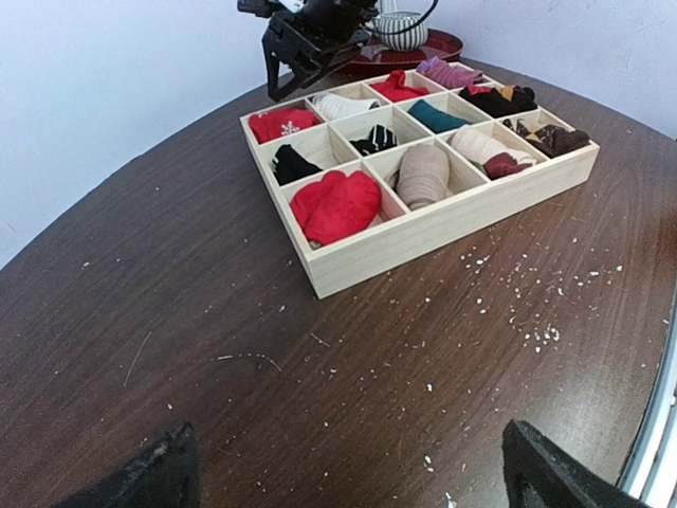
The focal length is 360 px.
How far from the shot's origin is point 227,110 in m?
0.548

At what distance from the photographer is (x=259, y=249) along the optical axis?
13.05 inches

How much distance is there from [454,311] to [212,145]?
1.340 feet

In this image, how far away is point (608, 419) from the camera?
19.2cm

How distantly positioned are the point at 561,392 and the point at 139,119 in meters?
0.645

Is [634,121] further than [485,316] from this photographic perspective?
Yes

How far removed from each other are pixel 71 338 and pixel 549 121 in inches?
22.96

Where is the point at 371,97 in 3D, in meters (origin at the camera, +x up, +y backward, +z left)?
(0.214, -0.424, -0.030)

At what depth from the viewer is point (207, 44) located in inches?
19.61

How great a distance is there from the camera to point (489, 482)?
184mm

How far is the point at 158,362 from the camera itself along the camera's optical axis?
0.864 ft

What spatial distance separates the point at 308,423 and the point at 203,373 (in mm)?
94

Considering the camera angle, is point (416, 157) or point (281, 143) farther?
point (281, 143)

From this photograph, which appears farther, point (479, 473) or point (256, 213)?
point (256, 213)

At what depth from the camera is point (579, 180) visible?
338 mm

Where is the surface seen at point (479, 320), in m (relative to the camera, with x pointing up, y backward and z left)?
(-0.043, -0.259, -0.101)

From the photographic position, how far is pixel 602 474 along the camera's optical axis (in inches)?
6.66

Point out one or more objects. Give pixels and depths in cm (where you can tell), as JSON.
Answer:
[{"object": "red plate", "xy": [444, 48]}, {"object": "purple-magenta sock", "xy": [450, 72], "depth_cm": 43.3}]
